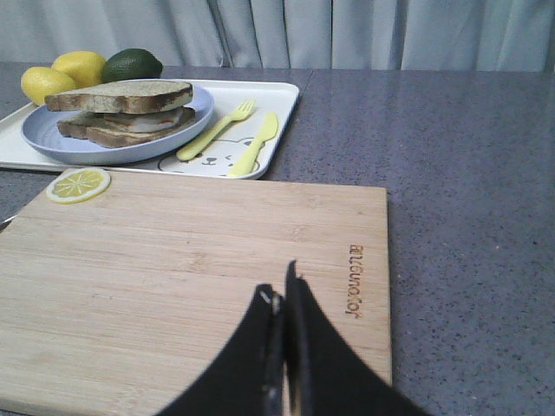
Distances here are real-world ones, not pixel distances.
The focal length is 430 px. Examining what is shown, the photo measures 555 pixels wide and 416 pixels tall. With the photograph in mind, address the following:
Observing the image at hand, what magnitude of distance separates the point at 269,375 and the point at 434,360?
0.756 ft

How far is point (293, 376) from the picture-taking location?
0.088 meters

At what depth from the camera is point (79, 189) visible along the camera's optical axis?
40.9 cm

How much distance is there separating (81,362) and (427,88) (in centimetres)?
55.6

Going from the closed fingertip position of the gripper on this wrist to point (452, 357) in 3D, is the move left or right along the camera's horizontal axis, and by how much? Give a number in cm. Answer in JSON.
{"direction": "right", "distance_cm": 10.8}

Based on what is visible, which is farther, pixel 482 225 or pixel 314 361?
pixel 482 225

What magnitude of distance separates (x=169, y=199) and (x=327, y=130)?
0.749ft

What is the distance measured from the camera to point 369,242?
13.17 inches

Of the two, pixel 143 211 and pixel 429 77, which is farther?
pixel 429 77

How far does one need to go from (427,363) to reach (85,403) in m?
0.202

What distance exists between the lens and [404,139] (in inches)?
19.79

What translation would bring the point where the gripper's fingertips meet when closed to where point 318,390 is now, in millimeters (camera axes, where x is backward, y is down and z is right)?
(49, -2, 4)

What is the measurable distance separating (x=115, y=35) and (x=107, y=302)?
0.607 m

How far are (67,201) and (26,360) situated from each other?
0.167m

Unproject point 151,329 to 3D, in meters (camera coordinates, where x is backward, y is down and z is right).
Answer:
(-0.277, 0.085, -0.080)

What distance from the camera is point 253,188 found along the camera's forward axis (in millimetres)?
403

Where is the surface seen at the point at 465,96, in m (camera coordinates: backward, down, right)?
(-0.592, -0.139, 0.262)

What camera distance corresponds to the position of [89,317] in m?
0.289

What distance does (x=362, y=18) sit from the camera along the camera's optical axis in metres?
0.655

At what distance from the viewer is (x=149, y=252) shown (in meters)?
0.337

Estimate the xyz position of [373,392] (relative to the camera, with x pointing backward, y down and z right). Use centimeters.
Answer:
(-6.6, 3.0, 1.5)

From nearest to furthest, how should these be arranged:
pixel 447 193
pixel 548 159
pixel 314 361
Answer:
pixel 314 361, pixel 447 193, pixel 548 159

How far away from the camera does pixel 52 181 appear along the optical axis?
462mm

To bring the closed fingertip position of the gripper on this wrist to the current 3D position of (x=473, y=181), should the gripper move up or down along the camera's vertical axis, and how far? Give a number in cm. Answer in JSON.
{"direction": "up", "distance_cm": 4.8}

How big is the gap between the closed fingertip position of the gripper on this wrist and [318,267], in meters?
0.201

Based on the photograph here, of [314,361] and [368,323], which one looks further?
[368,323]

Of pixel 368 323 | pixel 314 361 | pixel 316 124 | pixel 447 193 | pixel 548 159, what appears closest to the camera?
pixel 314 361
